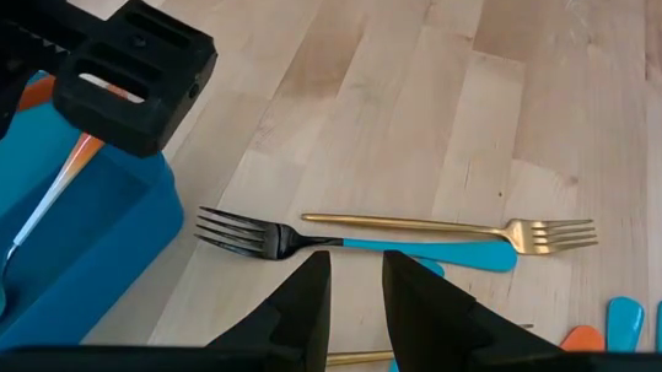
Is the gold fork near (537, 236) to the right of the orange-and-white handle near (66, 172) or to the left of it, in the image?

right

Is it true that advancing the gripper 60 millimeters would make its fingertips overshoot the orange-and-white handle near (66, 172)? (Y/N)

N

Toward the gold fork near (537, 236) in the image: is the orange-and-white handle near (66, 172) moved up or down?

down

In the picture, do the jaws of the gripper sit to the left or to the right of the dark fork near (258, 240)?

right

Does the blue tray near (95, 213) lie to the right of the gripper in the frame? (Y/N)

N

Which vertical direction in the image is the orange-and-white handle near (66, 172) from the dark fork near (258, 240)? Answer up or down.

up

